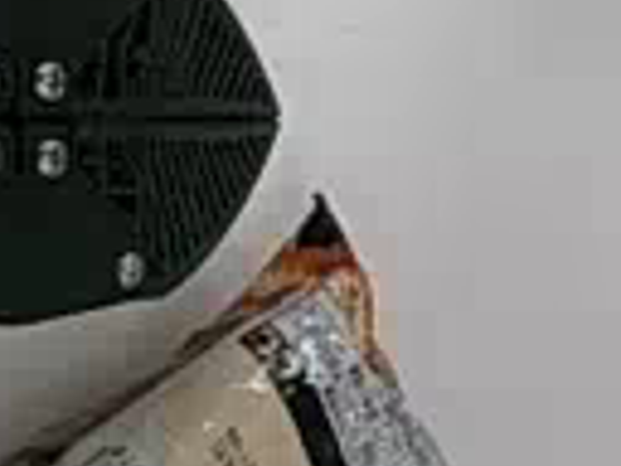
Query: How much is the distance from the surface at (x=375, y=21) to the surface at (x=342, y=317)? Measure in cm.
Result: About 10.4 centimeters.
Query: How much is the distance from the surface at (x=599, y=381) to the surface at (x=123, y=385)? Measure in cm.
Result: About 17.5 centimeters.
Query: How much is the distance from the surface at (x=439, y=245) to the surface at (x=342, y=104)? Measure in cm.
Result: About 5.5 centimeters.
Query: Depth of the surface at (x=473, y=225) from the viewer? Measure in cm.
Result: About 35.1 centimeters.
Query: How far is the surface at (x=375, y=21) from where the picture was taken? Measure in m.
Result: About 0.344 meters.
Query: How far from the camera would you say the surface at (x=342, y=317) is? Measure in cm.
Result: About 29.4 centimeters.
